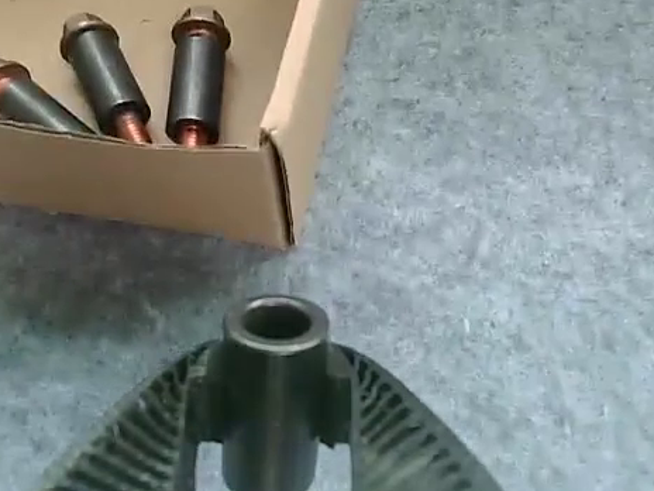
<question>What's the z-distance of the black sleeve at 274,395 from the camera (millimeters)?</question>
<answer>110 mm, roughly.</answer>
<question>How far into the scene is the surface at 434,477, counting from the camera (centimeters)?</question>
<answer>The surface at 434,477 sits about 8.9 cm away.</answer>
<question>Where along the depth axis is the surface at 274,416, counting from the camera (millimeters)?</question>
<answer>It's 112 mm away.</answer>
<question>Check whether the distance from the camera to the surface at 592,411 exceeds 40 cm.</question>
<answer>nope</answer>
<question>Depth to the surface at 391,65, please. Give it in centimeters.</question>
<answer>I'd estimate 23.2 cm.</answer>
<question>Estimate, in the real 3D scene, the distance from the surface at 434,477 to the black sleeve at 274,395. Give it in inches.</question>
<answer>Roughly 1.3 in.</answer>
